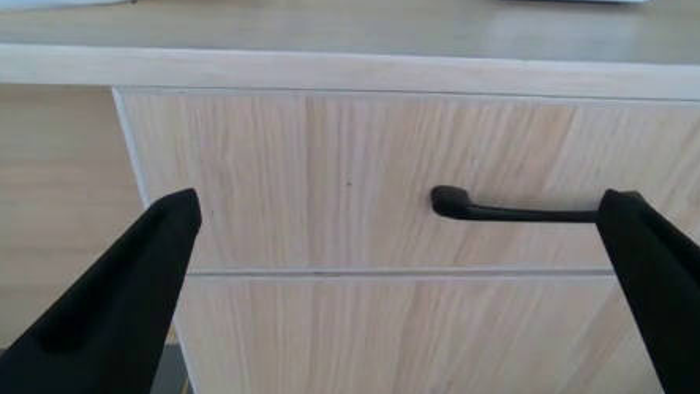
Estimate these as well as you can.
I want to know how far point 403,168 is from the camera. 275 millimeters.
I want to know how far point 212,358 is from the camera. 387 millimeters.
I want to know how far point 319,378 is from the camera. 413 millimeters.
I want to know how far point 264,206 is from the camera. 290 millimeters.
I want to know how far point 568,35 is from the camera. 266 millimeters.
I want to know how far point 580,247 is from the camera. 323 millimeters.
